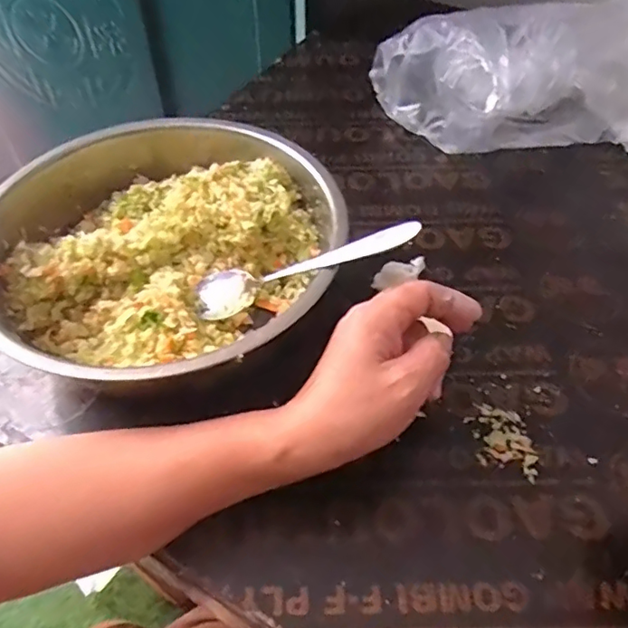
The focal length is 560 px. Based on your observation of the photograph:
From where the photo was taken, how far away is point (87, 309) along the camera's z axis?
1.340 feet

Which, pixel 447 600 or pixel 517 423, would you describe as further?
pixel 517 423

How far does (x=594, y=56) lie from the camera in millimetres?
583

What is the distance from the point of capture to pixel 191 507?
30.3 centimetres

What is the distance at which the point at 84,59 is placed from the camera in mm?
795

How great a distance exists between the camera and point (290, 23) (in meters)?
0.702

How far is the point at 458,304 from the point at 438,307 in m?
0.014

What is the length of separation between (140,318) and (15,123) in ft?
3.502

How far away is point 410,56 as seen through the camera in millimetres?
532

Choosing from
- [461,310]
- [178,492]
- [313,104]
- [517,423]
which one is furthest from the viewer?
[313,104]

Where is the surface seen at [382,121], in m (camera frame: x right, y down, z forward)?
(0.074, -0.209, 0.606)

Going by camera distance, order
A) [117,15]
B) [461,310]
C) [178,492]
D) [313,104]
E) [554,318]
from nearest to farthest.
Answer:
[178,492] < [461,310] < [554,318] < [313,104] < [117,15]

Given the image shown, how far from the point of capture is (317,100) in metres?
0.630

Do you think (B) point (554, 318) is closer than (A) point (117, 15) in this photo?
Yes

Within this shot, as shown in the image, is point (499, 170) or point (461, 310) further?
point (499, 170)

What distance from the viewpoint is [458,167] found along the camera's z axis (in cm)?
55.1

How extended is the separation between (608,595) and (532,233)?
0.992 feet

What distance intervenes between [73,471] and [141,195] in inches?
9.05

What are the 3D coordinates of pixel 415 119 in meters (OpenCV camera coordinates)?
(0.104, -0.199, 0.571)

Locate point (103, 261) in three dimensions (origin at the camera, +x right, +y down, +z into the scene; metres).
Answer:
(-0.151, -0.037, 0.400)

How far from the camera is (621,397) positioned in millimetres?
387

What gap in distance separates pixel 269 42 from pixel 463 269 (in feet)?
1.465

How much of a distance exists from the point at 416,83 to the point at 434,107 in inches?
1.15
